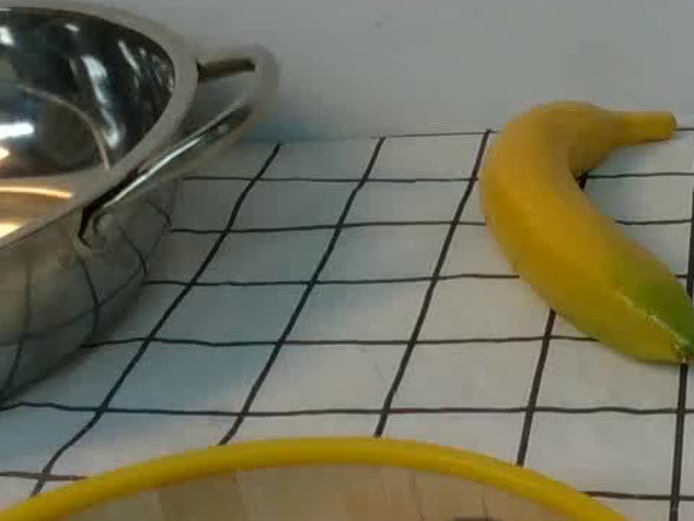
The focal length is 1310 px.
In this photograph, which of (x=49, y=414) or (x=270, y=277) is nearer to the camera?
(x=49, y=414)

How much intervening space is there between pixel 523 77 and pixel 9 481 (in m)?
0.282

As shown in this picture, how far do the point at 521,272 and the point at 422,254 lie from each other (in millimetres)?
61

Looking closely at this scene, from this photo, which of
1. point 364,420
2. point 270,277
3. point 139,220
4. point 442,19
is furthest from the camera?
point 442,19

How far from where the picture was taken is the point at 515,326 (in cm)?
46.6

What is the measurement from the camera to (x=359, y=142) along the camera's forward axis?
61.8 centimetres

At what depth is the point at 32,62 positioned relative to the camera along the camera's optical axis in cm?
60.5

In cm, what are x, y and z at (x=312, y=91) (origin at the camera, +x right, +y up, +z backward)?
(-1.5, 7.8, -61.8)

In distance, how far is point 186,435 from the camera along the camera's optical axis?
0.447m

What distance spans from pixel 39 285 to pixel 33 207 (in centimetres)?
14.9

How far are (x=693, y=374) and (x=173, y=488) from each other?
0.602 feet

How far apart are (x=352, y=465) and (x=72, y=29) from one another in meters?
0.328

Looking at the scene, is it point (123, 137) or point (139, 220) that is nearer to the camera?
point (139, 220)

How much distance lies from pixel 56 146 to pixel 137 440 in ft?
0.643

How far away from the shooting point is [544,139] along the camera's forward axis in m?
0.520

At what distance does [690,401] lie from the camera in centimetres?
40.8

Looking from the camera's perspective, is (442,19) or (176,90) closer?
(176,90)

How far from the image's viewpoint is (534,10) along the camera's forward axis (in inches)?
22.54

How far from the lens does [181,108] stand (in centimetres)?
49.2

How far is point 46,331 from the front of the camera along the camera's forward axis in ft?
1.539

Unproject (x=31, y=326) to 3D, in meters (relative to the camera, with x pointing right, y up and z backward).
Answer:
(-0.103, -0.022, -0.462)

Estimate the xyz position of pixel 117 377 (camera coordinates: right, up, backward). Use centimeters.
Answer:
(-7.9, -4.1, -48.5)

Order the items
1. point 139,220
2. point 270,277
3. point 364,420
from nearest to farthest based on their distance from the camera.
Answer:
point 364,420
point 139,220
point 270,277
